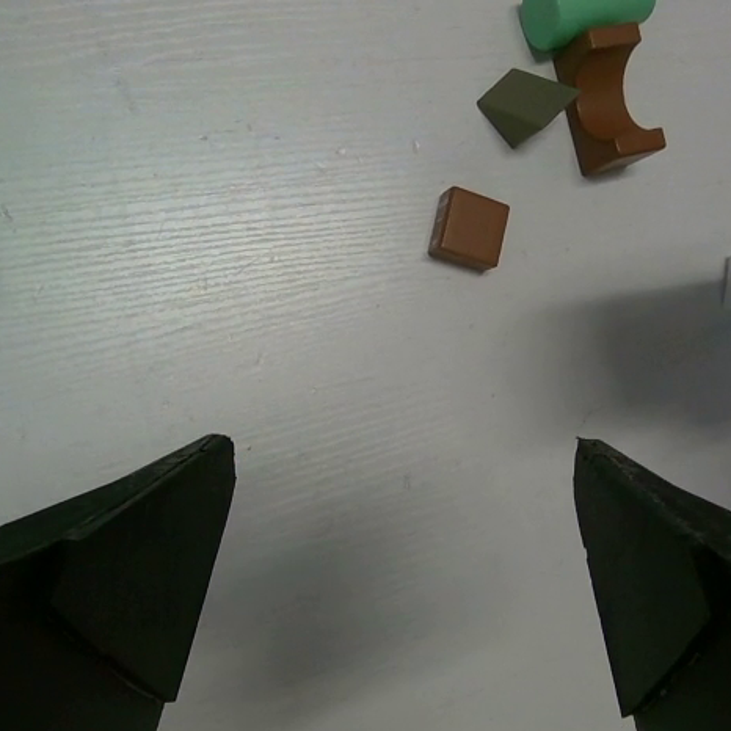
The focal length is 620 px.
1. dist the olive wedge at column 526, row 107 to the brown square block at column 469, row 228? [cm]
Roughly 6.2 cm.
2. The olive wedge at column 526, row 107 — how wide is it in reality? [cm]
Roughly 3.3 cm.
3. The brown square block at column 469, row 228 width? [cm]
Roughly 3.2 cm.
4. What's the camera depth reading for the brown arch block at column 610, row 98? [cm]
Roughly 29.9 cm.
